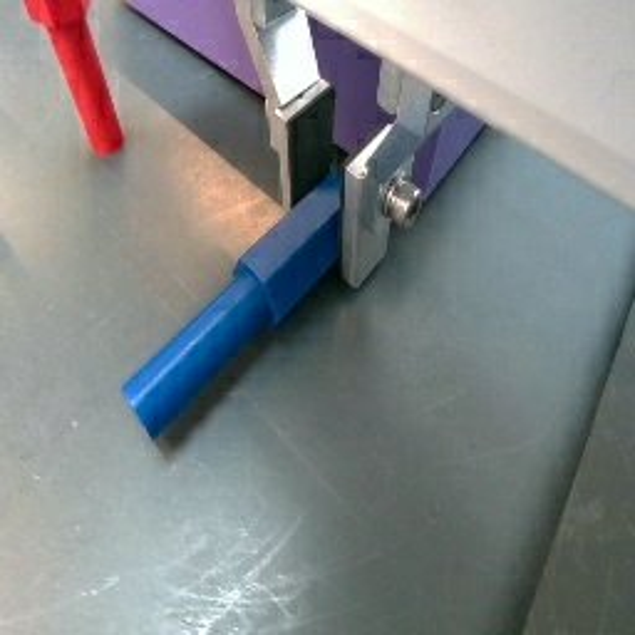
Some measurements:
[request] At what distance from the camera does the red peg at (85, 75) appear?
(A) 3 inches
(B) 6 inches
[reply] B
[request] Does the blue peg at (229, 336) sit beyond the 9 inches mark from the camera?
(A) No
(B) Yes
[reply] A
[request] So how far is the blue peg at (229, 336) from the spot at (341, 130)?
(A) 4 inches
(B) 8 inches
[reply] A
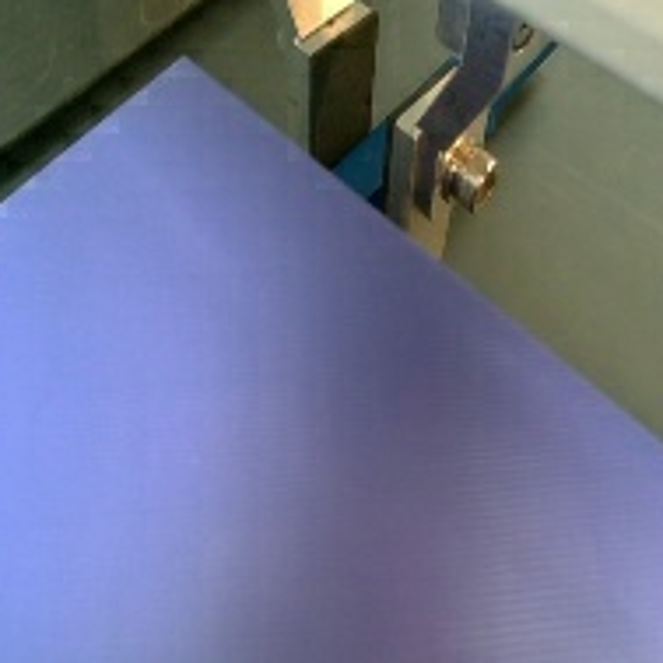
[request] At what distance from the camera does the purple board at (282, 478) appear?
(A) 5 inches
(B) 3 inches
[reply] B
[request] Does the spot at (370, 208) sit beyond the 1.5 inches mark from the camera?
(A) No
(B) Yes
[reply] B
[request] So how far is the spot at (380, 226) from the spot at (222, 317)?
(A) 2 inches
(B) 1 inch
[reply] B
